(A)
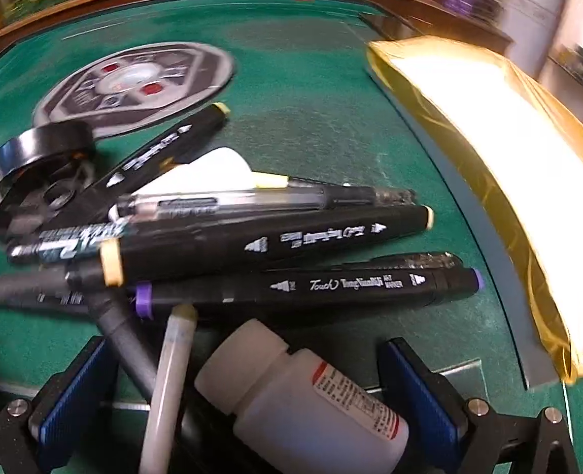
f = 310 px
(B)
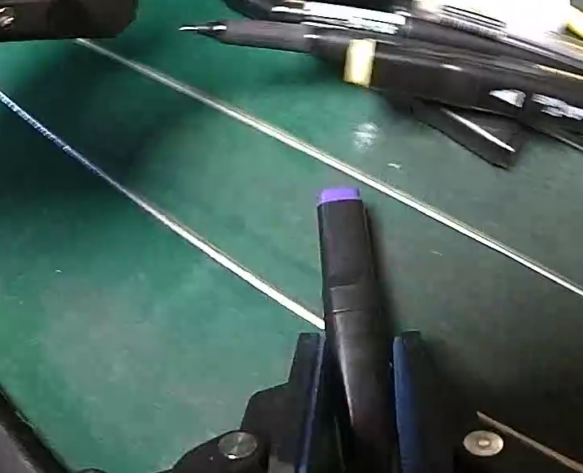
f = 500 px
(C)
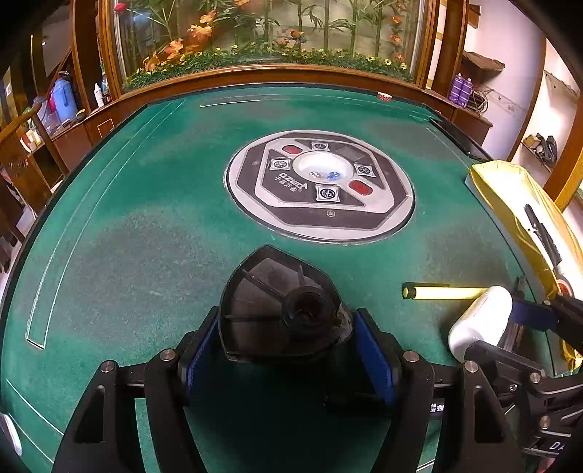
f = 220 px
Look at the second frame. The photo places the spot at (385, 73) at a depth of 13.6 cm.
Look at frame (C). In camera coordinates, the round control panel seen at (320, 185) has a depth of 19.7 cm.
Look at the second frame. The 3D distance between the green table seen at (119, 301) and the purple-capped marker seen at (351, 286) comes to 7.6 cm.
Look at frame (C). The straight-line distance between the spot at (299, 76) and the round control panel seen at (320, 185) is 108.1 cm.
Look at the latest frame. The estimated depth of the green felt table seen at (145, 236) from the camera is 15.9 cm.
